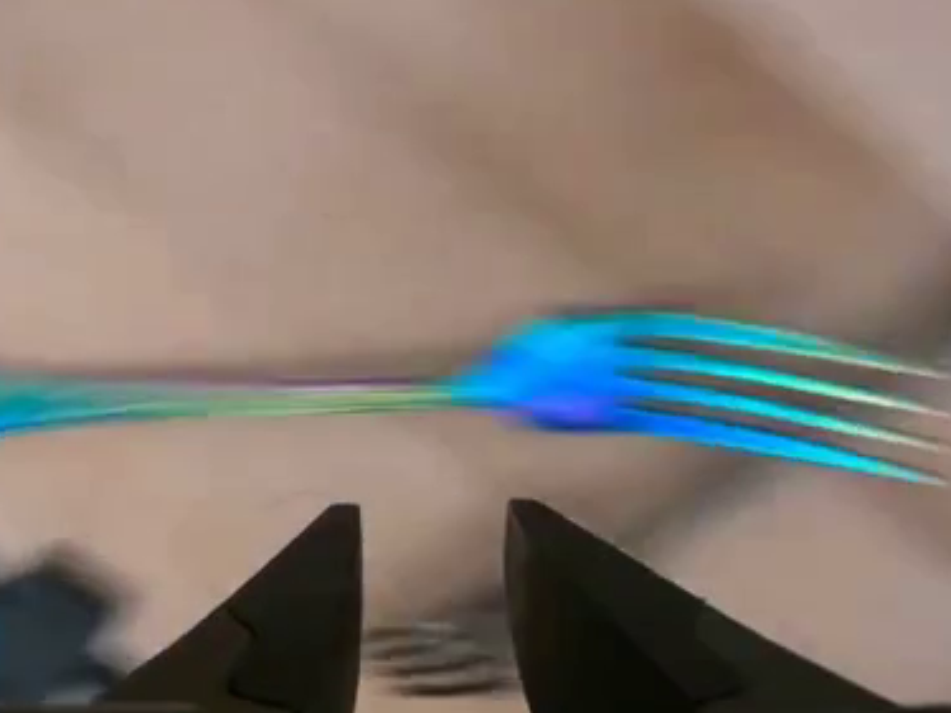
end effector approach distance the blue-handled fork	4.2 cm
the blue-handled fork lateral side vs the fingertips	right
